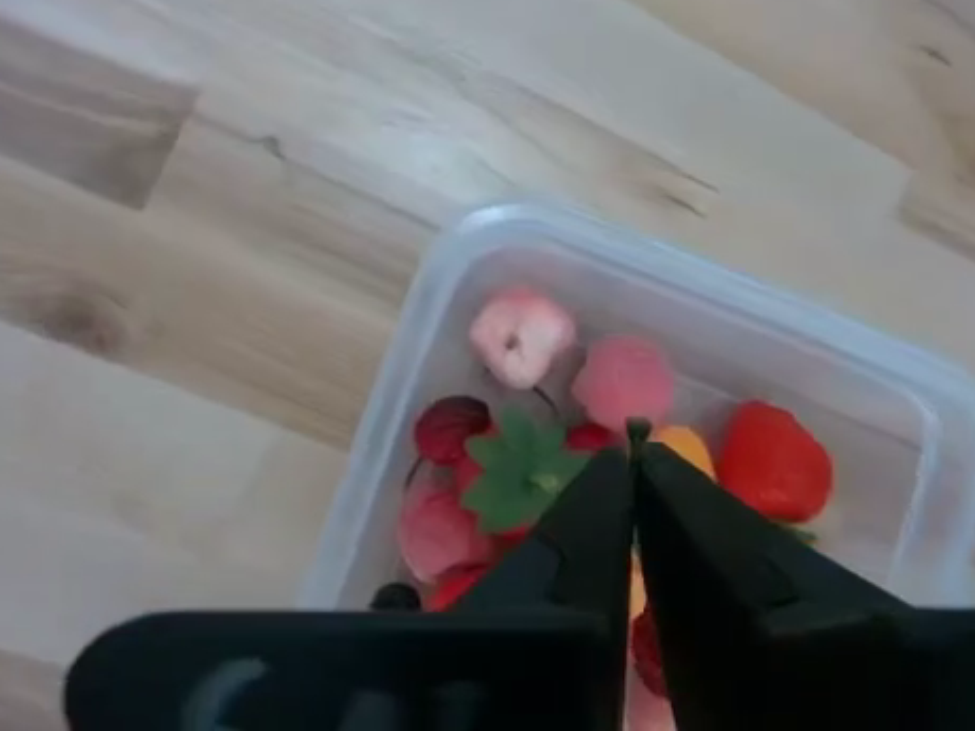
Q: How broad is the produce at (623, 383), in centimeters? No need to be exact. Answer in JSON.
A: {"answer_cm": 3}
